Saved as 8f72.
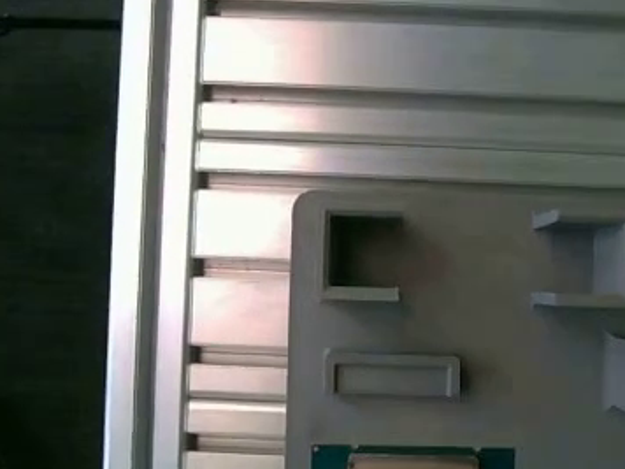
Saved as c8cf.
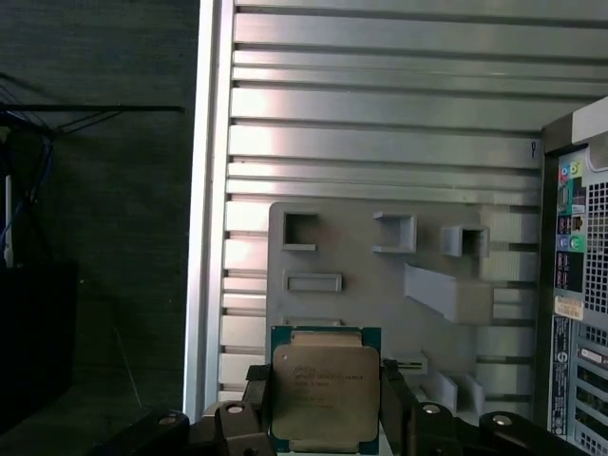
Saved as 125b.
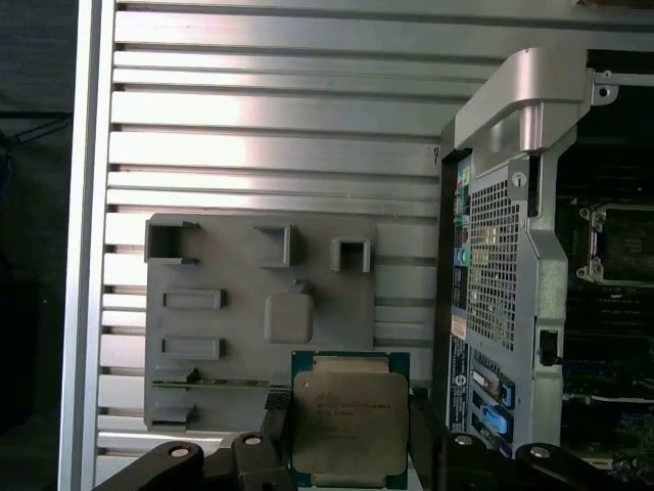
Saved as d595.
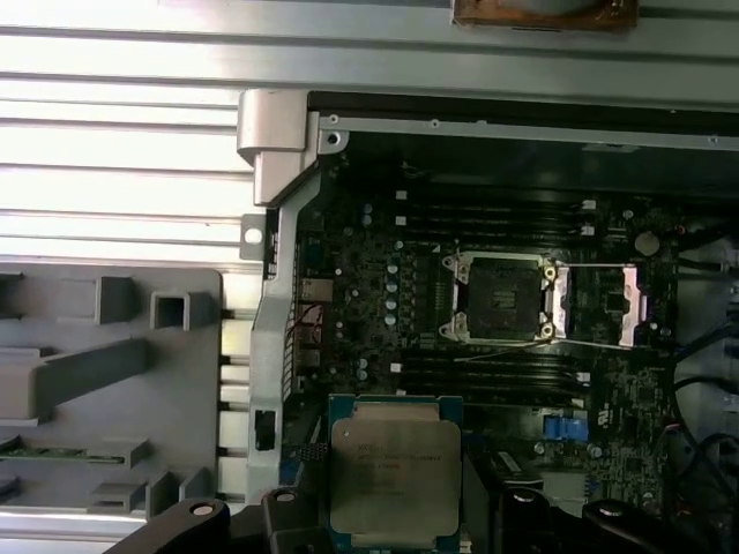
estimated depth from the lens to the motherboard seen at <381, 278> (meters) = 0.373
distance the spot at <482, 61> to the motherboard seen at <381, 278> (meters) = 0.211
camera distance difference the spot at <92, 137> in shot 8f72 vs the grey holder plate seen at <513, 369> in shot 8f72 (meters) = 0.916
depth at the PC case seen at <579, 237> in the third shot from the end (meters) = 0.343
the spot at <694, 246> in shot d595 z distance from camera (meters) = 0.382
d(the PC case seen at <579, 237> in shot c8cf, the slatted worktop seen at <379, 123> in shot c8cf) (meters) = 0.218
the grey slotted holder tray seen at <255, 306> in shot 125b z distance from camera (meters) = 0.388
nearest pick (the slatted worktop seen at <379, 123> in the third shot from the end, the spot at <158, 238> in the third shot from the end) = slatted worktop seen at <379, 123> in the third shot from the end
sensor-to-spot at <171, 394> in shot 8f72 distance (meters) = 0.322
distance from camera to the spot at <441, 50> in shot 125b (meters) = 0.396
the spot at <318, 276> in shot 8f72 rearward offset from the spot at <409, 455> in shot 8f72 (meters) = 0.108
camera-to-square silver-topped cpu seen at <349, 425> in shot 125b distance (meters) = 0.150
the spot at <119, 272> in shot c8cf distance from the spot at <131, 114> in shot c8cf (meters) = 0.529
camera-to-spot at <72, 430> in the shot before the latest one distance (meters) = 0.394
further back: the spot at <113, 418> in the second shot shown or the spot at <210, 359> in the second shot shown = spot at <113, 418> in the second shot shown
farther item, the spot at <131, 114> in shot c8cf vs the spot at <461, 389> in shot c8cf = spot at <131, 114> in shot c8cf
